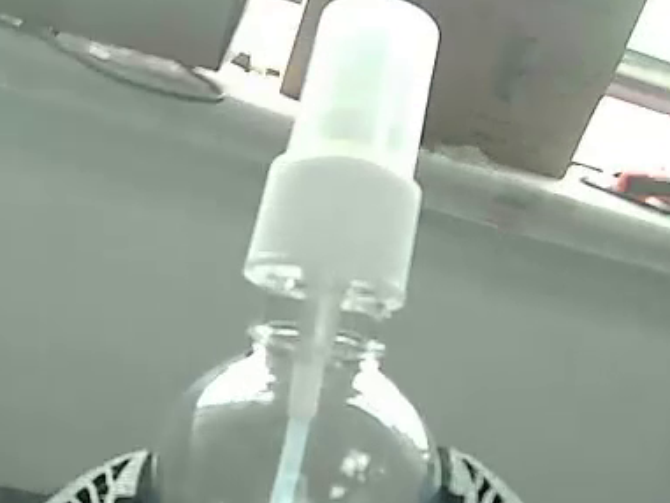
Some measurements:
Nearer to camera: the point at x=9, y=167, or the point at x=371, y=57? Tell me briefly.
The point at x=371, y=57 is closer to the camera.
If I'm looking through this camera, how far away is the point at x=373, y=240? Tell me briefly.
Somewhere near 0.132 metres.
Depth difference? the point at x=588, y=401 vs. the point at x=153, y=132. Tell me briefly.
Roughly 0.097 metres farther from the camera.
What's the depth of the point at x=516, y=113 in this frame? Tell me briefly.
0.496 metres.
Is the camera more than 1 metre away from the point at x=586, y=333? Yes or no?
No.
